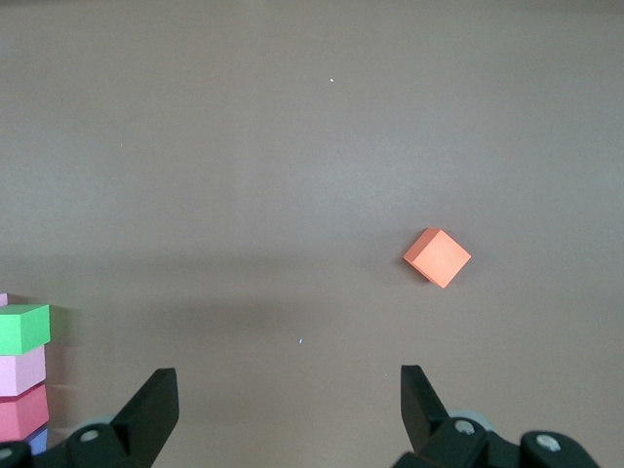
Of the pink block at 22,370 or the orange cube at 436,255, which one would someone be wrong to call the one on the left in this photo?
The orange cube.
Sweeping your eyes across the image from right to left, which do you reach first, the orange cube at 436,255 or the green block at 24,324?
The orange cube.
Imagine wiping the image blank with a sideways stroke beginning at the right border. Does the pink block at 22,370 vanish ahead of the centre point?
No.
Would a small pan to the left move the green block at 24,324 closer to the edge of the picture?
No.
